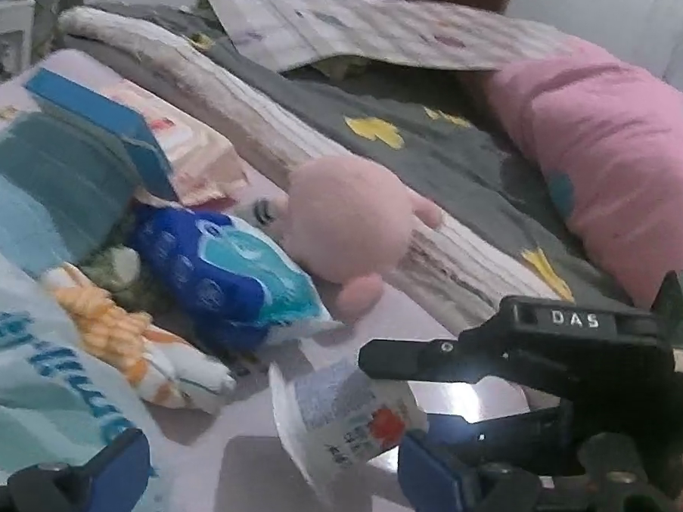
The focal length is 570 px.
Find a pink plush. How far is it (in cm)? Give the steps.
Location: (346, 224)
Edge pixels: (304, 163), (393, 270)
Apparent size = √((393 − 304)² + (270 − 163)²) = 139 px
Actual size ≈ 9.6 cm
Distance from the camera = focal length × actual size ÷ apparent size = 570 × 9.6 ÷ 139 = 39.4 cm
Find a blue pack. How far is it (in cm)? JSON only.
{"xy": [225, 277], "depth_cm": 30.8}
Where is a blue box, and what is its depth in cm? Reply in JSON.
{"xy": [111, 125], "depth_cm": 32.7}
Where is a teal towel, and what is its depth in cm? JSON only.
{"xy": [28, 186], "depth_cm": 36.2}
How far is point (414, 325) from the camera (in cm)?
39.3
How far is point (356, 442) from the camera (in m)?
0.238
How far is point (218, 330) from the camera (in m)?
0.318
